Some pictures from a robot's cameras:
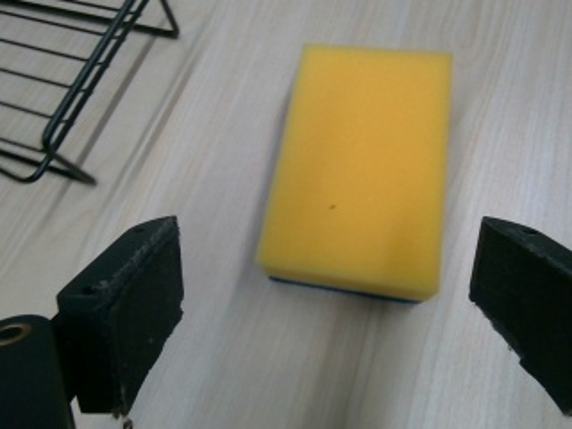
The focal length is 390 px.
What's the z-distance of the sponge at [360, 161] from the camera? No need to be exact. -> Somewhere near 0.16 m.
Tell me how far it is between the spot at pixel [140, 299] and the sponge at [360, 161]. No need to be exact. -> They're about 0.11 m apart.
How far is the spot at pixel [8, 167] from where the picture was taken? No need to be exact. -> I'd estimate 0.22 m.
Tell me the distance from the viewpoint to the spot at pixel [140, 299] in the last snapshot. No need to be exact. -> The spot at pixel [140, 299] in the last snapshot sits about 0.07 m away.
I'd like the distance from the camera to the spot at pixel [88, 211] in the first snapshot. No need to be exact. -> Roughly 0.21 m.
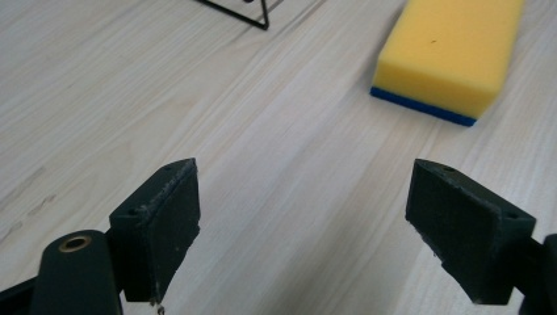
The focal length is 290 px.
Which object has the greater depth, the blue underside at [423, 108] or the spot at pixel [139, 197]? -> The blue underside at [423, 108] is the more distant one.
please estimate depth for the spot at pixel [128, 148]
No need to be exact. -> Roughly 0.20 m.
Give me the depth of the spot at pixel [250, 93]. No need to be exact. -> Estimated at 0.21 m.
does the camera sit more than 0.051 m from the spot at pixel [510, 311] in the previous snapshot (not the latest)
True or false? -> True
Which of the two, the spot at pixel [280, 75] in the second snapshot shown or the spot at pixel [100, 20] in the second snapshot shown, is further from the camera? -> the spot at pixel [100, 20] in the second snapshot shown
